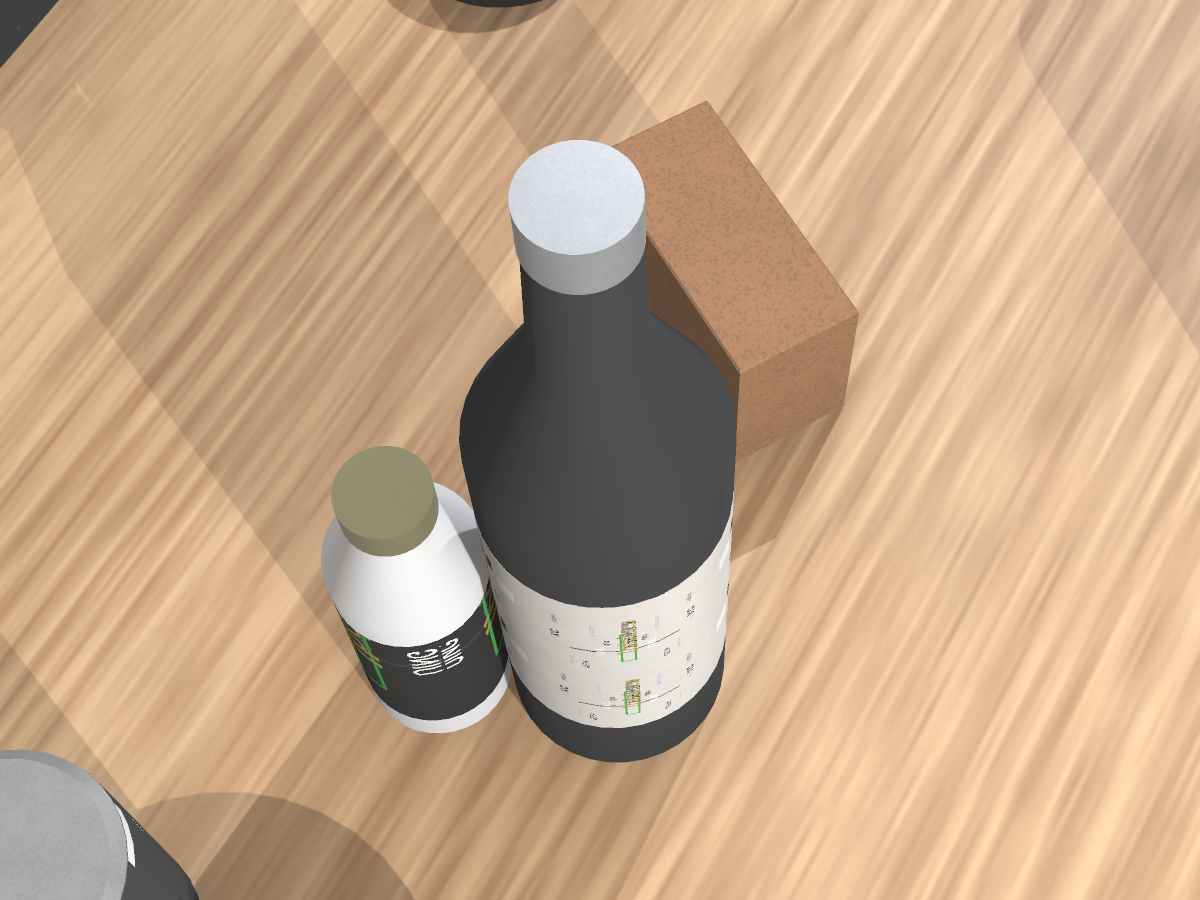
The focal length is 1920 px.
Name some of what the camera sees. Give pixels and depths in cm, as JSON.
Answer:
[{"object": "box", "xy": [740, 278], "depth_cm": 67.5}]

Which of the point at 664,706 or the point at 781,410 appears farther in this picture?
the point at 781,410

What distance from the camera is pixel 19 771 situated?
56.7 cm

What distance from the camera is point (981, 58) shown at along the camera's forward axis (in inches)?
31.53

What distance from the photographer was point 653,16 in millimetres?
817

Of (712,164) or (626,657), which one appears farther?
(712,164)

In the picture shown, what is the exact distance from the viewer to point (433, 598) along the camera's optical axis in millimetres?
583

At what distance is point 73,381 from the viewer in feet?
2.46

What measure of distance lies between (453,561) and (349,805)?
134 mm

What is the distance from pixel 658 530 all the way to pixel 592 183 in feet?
0.38

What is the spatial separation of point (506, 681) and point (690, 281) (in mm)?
156

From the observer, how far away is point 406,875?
26.00 inches

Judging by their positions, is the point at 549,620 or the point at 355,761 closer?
the point at 549,620

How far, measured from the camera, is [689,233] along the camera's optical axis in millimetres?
684

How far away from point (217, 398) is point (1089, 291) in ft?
1.12

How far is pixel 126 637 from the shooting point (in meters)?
0.70

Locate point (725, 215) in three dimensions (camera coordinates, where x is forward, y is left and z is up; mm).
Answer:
(686, -45, 84)

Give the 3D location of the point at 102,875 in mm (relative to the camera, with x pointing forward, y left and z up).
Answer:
(553, 143, -123)
